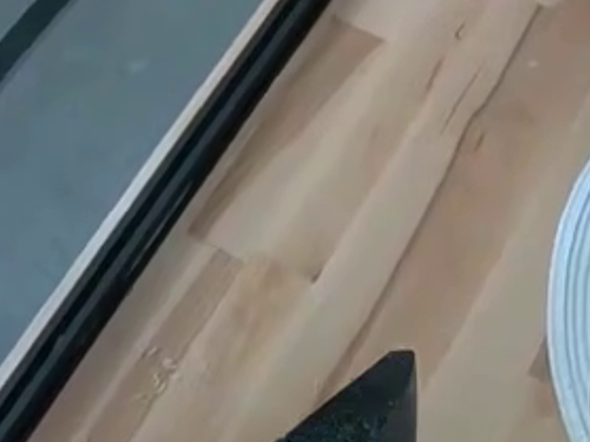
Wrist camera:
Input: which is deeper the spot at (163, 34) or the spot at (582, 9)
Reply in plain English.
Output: The spot at (163, 34) is farther.
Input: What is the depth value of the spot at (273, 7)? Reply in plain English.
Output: The camera is 479 mm from the spot at (273, 7).
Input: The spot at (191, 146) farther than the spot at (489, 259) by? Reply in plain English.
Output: 67 mm farther.
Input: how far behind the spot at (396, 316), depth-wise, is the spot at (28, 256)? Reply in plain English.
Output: The spot at (28, 256) is 1150 mm farther back.
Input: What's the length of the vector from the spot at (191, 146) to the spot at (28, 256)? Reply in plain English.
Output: Close to 1189 mm.
